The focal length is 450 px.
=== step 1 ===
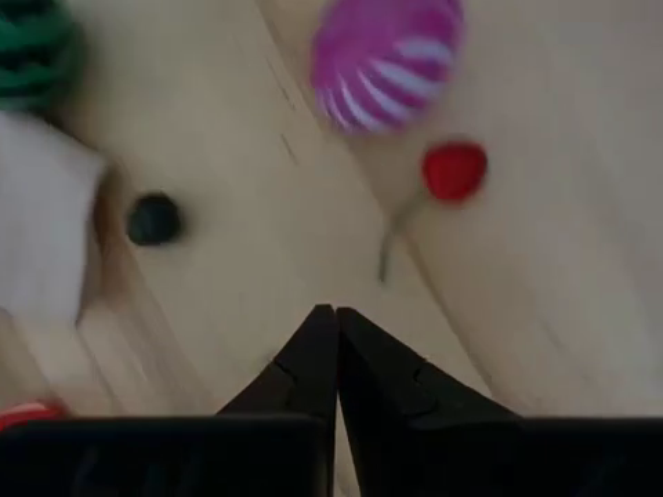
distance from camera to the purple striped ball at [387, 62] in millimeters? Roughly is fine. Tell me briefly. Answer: About 141 millimeters.
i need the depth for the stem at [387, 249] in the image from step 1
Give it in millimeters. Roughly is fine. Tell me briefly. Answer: Looks like 190 millimeters.
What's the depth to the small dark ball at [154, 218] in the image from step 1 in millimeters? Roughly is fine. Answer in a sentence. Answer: The small dark ball at [154, 218] in the image from step 1 sits about 190 millimeters away.
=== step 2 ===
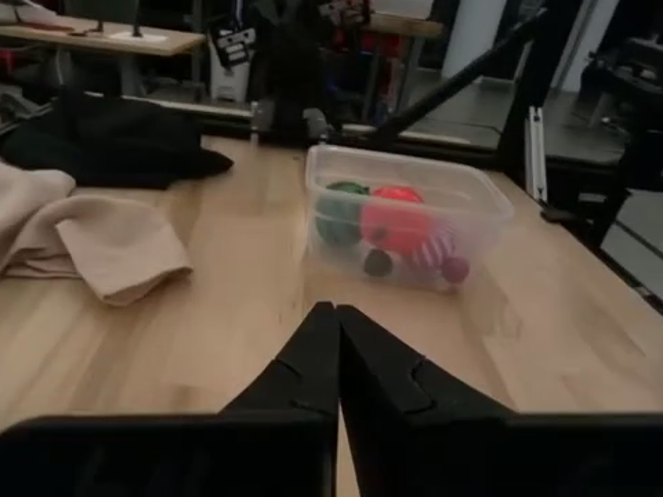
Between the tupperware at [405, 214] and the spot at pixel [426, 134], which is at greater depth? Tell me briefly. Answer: That's the spot at pixel [426, 134].
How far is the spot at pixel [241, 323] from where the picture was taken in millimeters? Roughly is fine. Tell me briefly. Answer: About 328 millimeters from the camera.
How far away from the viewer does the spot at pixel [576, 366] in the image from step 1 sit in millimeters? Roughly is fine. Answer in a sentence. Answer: The camera is 181 millimeters from the spot at pixel [576, 366] in the image from step 1.
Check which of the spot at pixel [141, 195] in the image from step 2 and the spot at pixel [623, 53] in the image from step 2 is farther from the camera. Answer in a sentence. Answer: The spot at pixel [623, 53] in the image from step 2 sits farther back.
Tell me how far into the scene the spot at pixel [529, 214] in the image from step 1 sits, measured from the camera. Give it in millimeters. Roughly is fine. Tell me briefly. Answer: Estimated at 180 millimeters.
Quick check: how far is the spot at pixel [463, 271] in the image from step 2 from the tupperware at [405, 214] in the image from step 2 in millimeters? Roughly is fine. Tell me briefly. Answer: About 84 millimeters apart.
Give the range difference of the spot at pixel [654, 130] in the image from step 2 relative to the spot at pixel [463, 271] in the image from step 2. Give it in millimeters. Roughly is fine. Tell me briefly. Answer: by 364 millimeters
